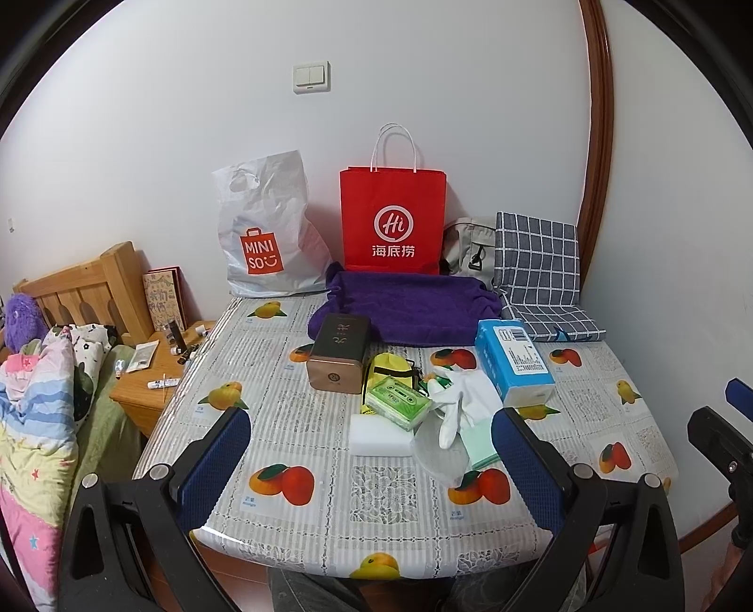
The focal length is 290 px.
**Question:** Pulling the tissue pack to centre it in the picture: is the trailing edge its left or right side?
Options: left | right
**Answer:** right

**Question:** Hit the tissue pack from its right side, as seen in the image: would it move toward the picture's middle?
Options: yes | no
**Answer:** yes

